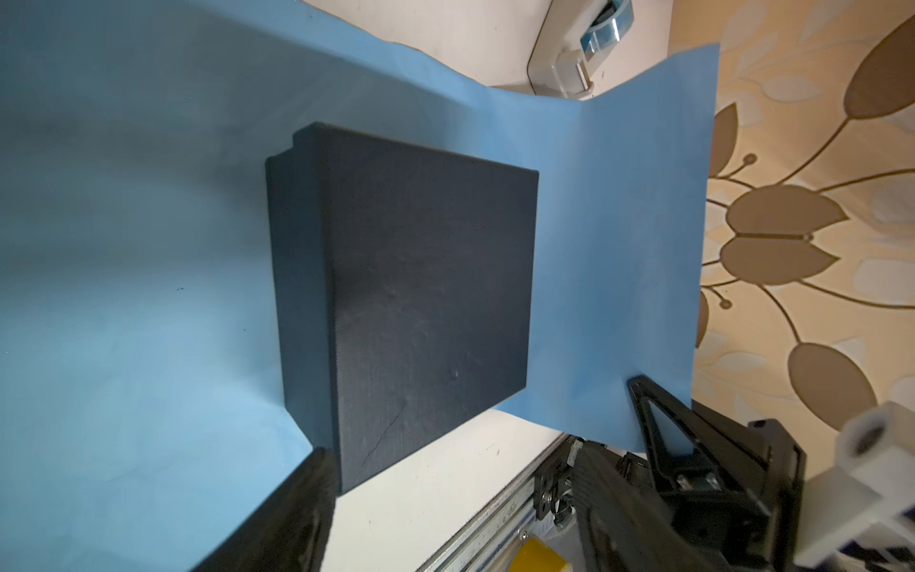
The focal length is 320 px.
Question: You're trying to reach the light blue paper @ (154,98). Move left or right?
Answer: Left

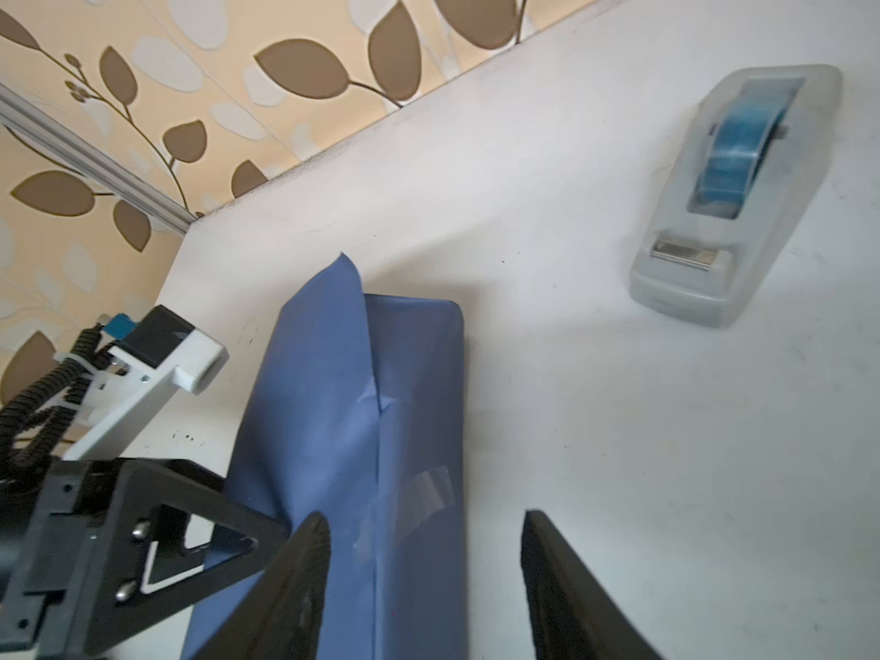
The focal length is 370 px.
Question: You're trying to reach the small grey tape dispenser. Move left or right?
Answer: Right

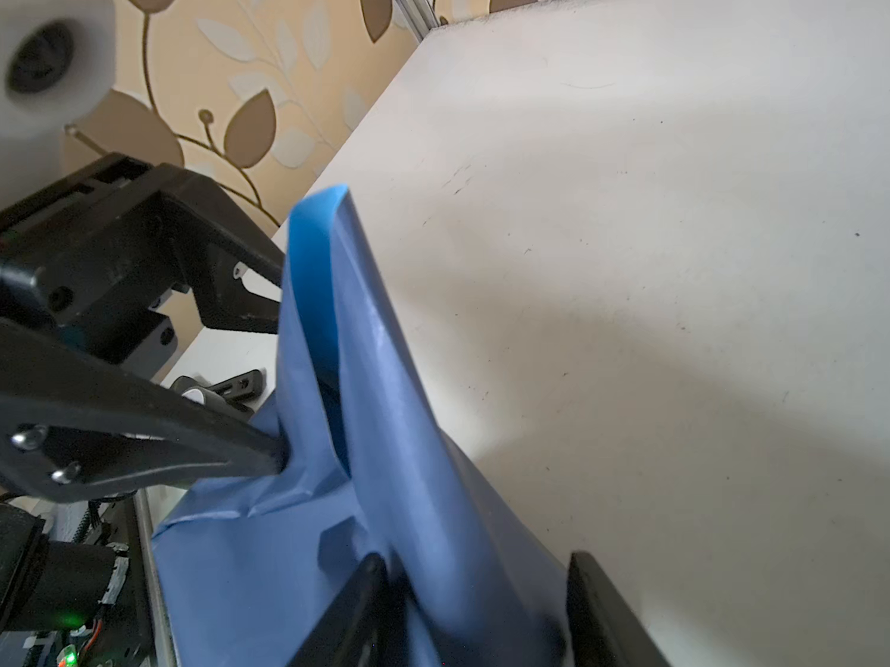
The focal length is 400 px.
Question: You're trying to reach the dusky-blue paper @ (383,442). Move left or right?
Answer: Left

